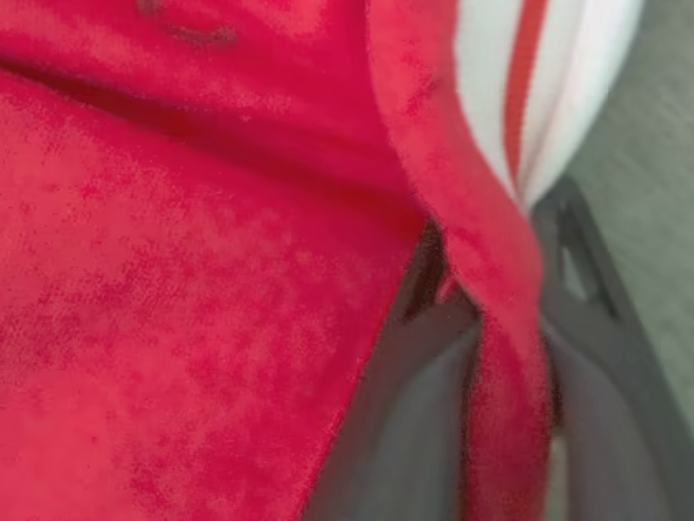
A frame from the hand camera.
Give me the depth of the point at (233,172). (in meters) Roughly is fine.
Maybe 0.11 m.
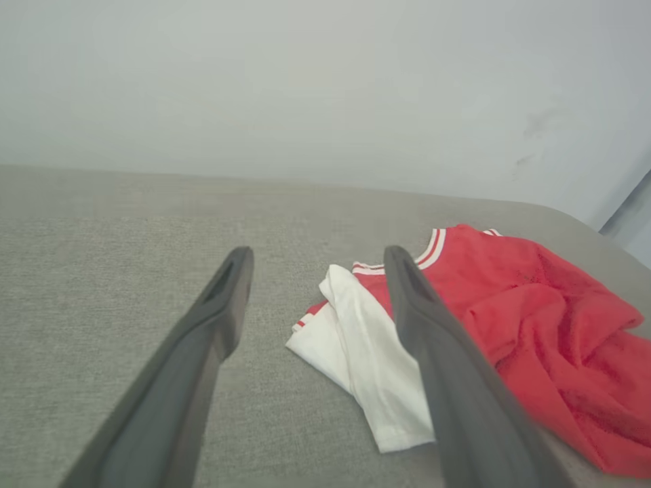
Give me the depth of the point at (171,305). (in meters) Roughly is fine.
Maybe 0.23 m.
